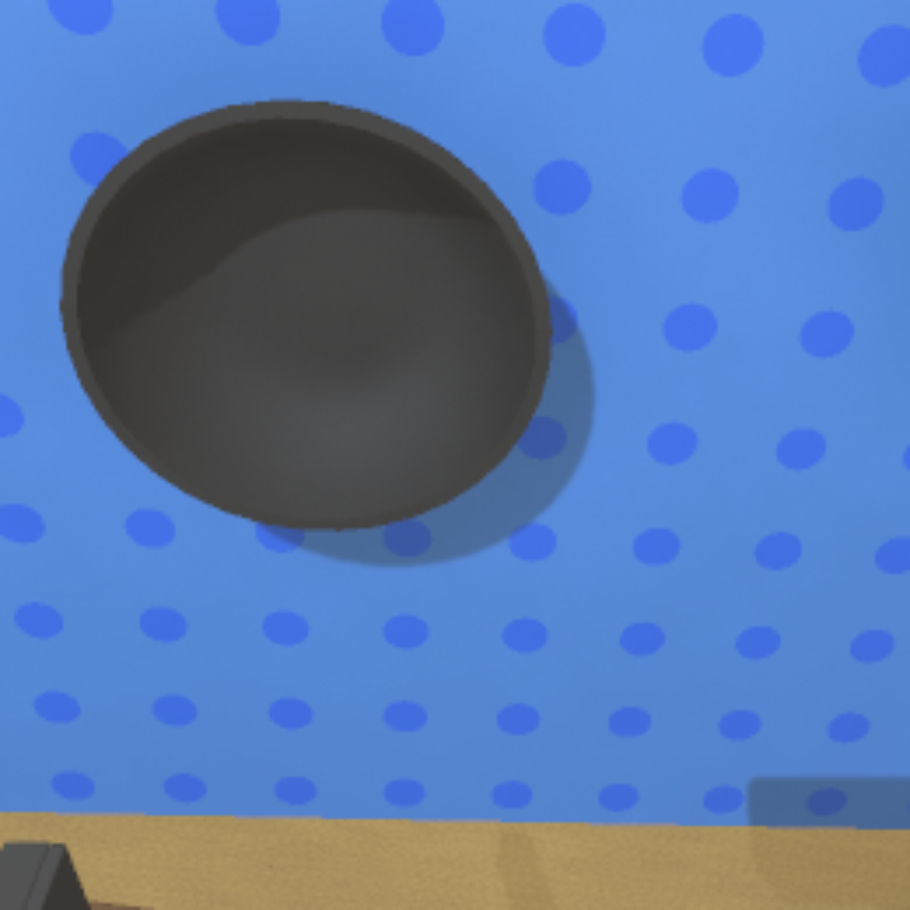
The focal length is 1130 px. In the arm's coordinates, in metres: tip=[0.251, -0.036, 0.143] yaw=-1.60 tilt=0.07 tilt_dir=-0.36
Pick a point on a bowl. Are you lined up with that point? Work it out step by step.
Bowl: at (306, 316)
Where the gripper would land: (523, 394)
Error right in the image ≈ -0.045 m
Error up in the image ≈ 0.006 m
Image right, in the arm's axes = (cos(yaw), sin(yaw)) = (cos(-1.60), sin(-1.60)) = (-0.029, -1.000)
Image up, in the arm's axes = (-sin(yaw), cos(yaw)) = (1.000, -0.029)
Move = error right × image right + error up × image up = -0.045 × (-0.029, -1.000) + 0.006 × (1.000, -0.029) = (0.007, 0.045) m
Goal = tip + move = (0.251, -0.036) + (0.007, 0.045) = (0.258, 0.009) m
Length of the move = √(0.007² + 0.045²) = 0.046 m
Lined up (within 0.02 m)? 0.046 ≥ 0.02, so no
